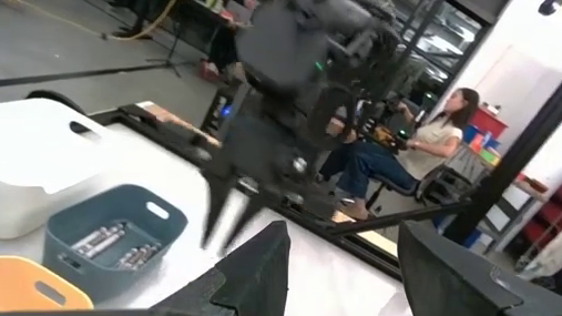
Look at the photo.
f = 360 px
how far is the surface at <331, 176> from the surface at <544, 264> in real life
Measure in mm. 1657 millimetres
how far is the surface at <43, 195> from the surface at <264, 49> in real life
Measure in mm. 307 millimetres
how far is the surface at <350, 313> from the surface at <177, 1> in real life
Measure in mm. 4670 millimetres
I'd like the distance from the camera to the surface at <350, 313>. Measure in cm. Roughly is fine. 59 centimetres
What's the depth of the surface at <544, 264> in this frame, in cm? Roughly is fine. 236 centimetres
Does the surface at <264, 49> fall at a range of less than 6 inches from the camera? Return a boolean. false
